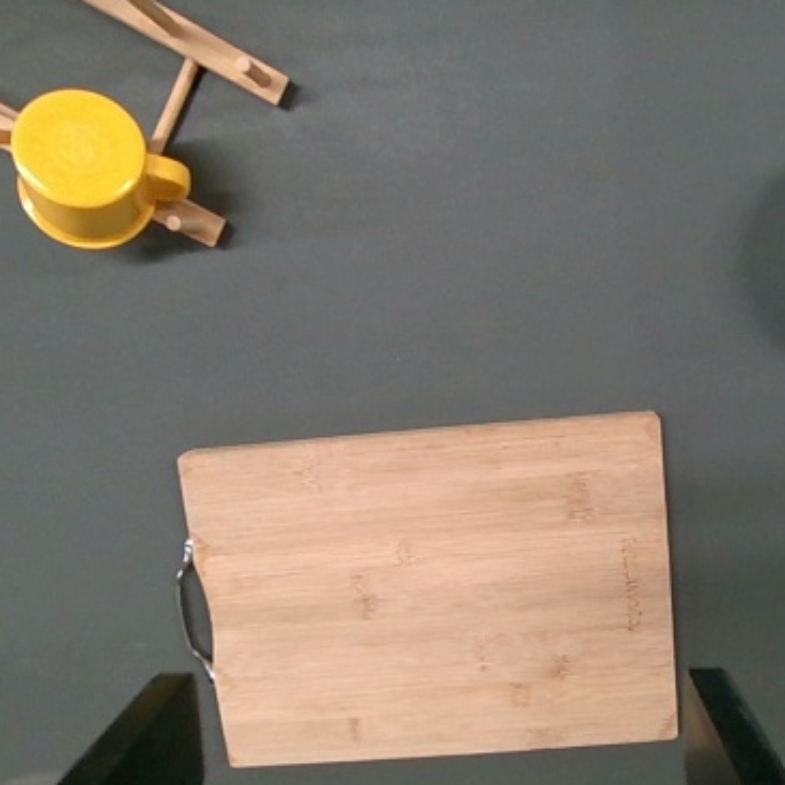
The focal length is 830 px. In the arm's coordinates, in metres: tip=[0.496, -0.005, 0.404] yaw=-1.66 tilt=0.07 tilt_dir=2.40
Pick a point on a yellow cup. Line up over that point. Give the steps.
Yellow cup: at (93, 185)
Spot straight below the gripper: (509, 413)
Offset right in the image ≈ -0.220 m
Offset up in the image ≈ 0.146 m
Image right, in the arm's axes = (cos(yaw), sin(yaw)) = (cos(-1.66), sin(-1.66)) = (-0.089, -0.996)
Image up, in the arm's axes = (-sin(yaw), cos(yaw)) = (0.996, -0.089)
Move = offset right × image right + offset up × image up = -0.220 × (-0.089, -0.996) + 0.146 × (0.996, -0.089) = (0.165, 0.206) m
Target = tip + move = (0.496, -0.005) + (0.165, 0.206) = (0.661, 0.201) m
Length of the move = √(0.165² + 0.206²) = 0.264 m
Lined up to begin with (within 0.02 m)? 0.264 ≥ 0.02, so no
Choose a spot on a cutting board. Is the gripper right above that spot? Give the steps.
Cutting board: at (427, 593)
Spot straight below the gripper: (509, 413)
Offset right in the image ≈ -0.059 m
Offset up in the image ≈ -0.124 m
Image right, in the arm's axes = (cos(yaw), sin(yaw)) = (cos(-1.66), sin(-1.66)) = (-0.089, -0.996)
Image up, in the arm's axes = (-sin(yaw), cos(yaw)) = (0.996, -0.089)
Move = offset right × image right + offset up × image up = -0.059 × (-0.089, -0.996) + (-0.124) × (0.996, -0.089) = (-0.118, 0.070) m
Target = tip + move = (0.496, -0.005) + (-0.118, 0.070) = (0.378, 0.065) m
Length of the move = √((-0.118)² + 0.070²) = 0.137 m
Lined up (within 0.02 m)? 0.137 ≥ 0.02, so no
